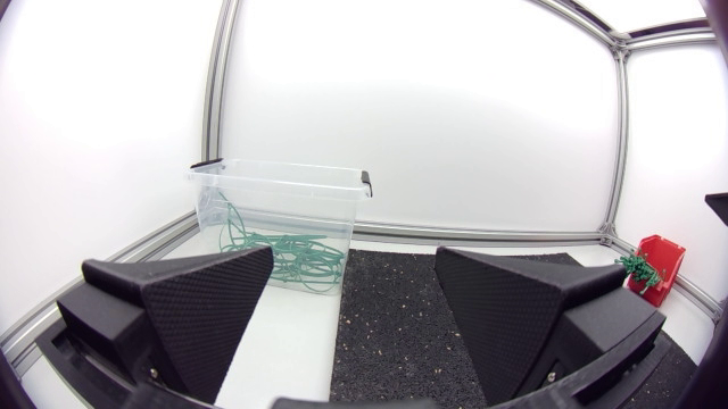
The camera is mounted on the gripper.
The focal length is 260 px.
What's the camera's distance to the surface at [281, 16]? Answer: Looks like 548 mm.
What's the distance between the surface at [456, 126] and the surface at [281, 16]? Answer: I get 533 mm.
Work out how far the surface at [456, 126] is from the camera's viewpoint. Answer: Maybe 594 mm.
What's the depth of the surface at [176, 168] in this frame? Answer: Close to 475 mm.
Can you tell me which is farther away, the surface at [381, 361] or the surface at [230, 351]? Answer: Farther: the surface at [381, 361]
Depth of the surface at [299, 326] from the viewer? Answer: Roughly 293 mm.
